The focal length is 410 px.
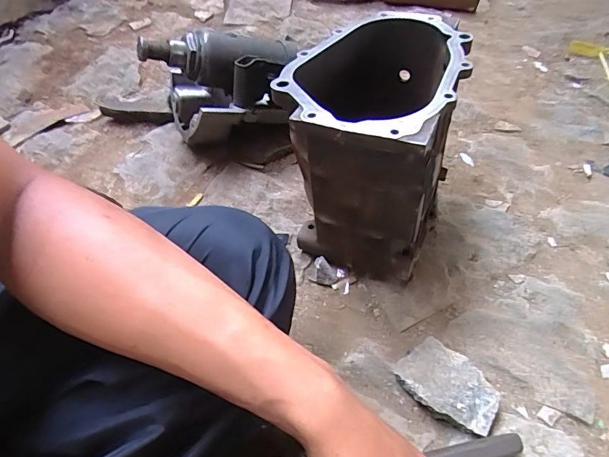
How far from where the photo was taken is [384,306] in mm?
526

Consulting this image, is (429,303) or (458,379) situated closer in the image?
(458,379)

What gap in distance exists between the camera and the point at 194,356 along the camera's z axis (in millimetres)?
248

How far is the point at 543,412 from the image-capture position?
1.462 feet

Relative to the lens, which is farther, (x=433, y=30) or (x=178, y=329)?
(x=433, y=30)

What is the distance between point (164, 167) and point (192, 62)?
17.0 centimetres

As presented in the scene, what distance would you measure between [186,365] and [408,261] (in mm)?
323

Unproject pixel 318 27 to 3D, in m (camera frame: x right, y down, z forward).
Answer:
(0.032, -0.438, 0.907)

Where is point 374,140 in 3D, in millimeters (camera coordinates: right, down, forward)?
(62, -78, 363)

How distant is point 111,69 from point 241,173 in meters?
0.38

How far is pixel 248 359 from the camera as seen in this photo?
0.25 metres

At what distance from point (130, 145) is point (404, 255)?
0.49 metres

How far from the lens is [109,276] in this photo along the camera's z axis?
24.7 centimetres

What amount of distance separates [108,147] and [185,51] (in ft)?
0.75

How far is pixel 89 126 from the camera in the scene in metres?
0.72

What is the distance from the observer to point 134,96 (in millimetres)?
758

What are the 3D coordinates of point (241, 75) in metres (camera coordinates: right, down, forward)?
(-0.089, -0.220, 0.597)

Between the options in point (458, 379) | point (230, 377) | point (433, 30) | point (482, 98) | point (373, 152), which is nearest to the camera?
point (230, 377)

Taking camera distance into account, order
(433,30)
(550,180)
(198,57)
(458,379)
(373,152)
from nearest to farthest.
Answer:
1. (373,152)
2. (458,379)
3. (433,30)
4. (198,57)
5. (550,180)

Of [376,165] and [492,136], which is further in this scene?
[492,136]

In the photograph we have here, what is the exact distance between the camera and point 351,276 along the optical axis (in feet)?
1.80

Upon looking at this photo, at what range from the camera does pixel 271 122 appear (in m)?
0.65

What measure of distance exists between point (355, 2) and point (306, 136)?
730mm
